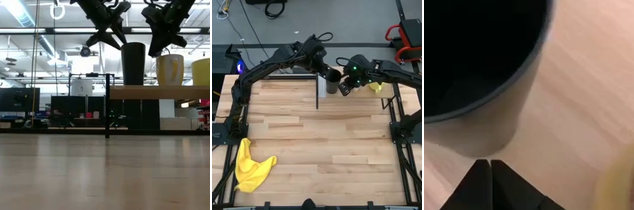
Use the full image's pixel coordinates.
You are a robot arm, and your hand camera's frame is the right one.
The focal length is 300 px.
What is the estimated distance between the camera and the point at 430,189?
1.093ft

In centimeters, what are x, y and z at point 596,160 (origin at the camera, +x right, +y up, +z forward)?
(4.3, -3.7, 20.9)

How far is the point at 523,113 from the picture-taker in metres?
0.22

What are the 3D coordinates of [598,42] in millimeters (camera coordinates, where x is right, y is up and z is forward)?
(49, 46, 236)

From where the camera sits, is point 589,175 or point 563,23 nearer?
point 589,175

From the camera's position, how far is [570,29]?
0.784 feet

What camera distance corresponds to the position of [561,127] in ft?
0.70

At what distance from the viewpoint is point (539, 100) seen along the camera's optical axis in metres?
0.22

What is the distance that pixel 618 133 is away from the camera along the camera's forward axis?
0.22 m

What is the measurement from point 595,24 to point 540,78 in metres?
0.06

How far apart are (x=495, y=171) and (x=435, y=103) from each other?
0.390 feet

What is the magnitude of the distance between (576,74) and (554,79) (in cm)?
1.7

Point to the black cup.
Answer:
(431, 37)

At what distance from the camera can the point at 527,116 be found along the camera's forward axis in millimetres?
215

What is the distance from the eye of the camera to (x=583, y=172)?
20.6 centimetres

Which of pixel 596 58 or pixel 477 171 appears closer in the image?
pixel 477 171

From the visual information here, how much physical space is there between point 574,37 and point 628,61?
0.137 feet

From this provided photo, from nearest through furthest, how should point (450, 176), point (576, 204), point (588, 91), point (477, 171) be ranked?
point (477, 171), point (576, 204), point (588, 91), point (450, 176)
